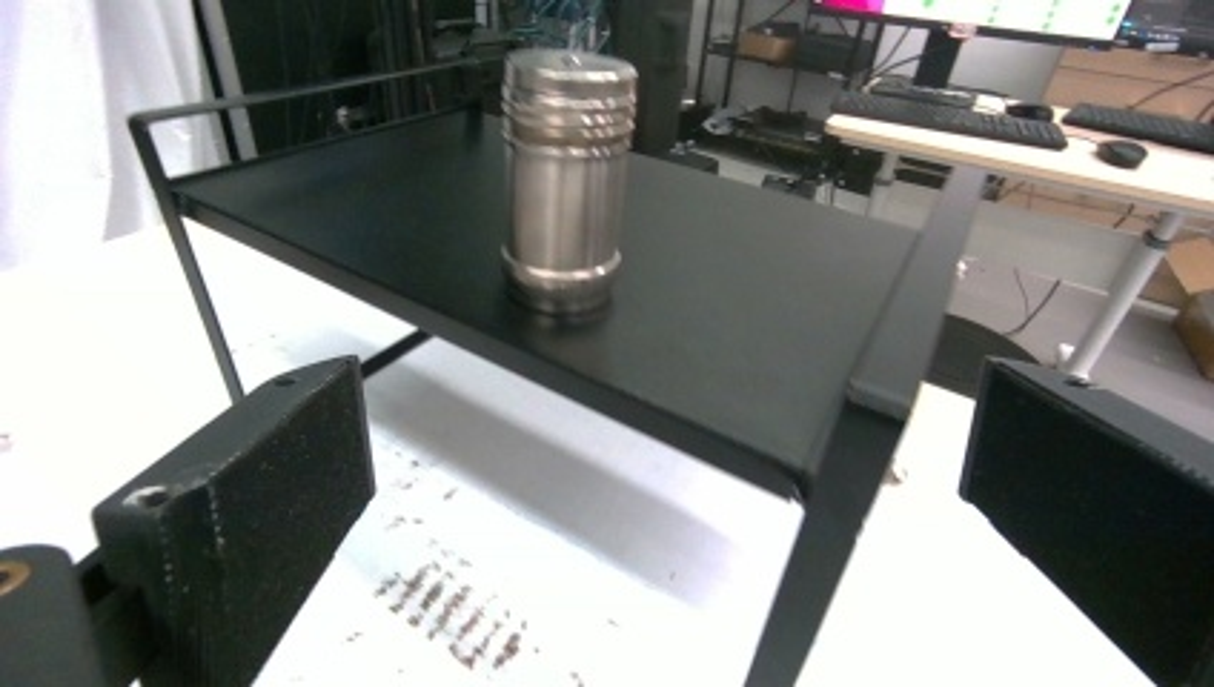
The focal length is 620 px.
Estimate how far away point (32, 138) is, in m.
1.325
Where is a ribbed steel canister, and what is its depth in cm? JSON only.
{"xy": [568, 90], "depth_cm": 17.7}
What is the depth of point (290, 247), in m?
0.251
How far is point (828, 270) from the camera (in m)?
0.264
